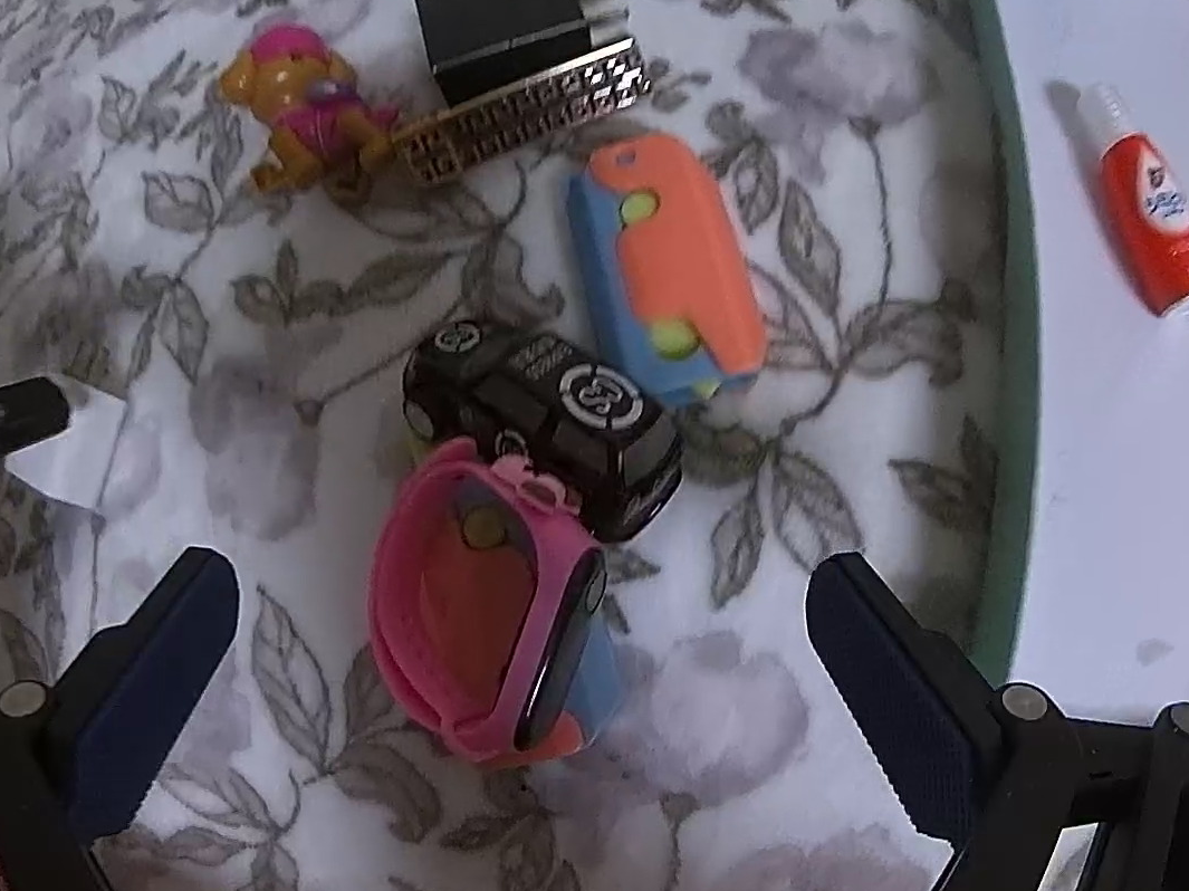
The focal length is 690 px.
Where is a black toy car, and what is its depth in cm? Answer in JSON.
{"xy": [507, 390], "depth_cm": 15.2}
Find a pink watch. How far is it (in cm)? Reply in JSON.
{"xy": [489, 576], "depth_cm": 15.2}
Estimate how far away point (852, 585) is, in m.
0.090
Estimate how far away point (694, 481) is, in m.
0.166
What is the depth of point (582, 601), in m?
0.126
